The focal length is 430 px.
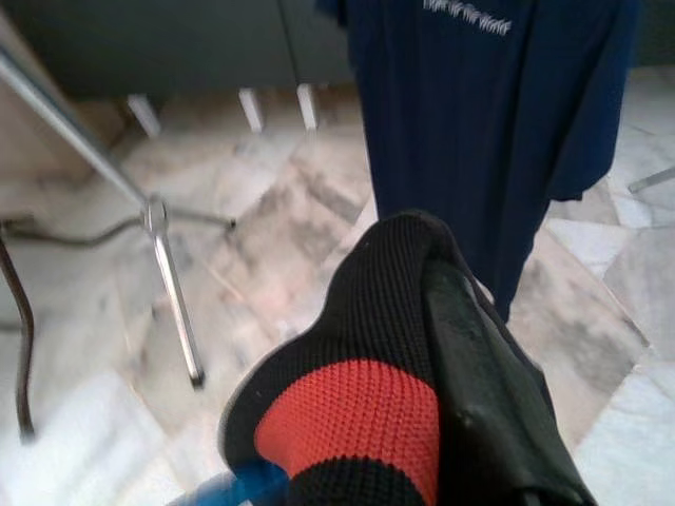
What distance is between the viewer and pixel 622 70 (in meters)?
0.393

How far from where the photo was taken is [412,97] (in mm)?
608

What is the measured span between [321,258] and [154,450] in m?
0.548

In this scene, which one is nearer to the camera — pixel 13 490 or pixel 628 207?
pixel 13 490

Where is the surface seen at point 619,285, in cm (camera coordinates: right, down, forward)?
(61.0, 8.2, 91.9)

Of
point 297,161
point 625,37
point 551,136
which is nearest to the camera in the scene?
point 625,37

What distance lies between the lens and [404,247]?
7.4 cm

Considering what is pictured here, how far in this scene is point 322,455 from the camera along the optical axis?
0.063 metres

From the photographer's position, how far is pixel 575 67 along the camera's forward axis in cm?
41.2

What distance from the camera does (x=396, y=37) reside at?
558mm

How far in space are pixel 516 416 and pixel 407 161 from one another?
0.668 m

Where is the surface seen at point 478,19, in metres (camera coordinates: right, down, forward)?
(0.151, -0.246, 0.456)

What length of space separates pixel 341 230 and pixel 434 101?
573mm

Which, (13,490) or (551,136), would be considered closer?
(551,136)

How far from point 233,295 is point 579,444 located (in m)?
0.779

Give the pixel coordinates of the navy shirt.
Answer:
(496, 117)

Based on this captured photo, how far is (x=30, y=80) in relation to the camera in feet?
1.973

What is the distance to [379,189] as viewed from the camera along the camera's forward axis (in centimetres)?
82.3
